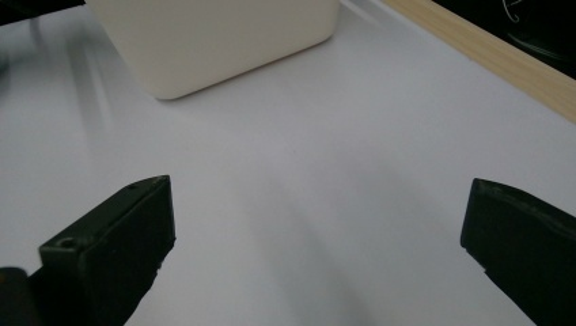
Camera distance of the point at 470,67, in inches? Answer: Approx. 13.2 in.
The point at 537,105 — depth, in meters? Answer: Approx. 0.298 m.
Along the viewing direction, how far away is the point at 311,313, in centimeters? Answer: Approx. 19.9 cm.
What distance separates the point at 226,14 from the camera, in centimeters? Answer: Approx. 27.2 cm.
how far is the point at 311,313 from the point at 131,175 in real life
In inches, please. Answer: Approx. 7.8 in.
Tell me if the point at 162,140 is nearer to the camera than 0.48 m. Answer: Yes.
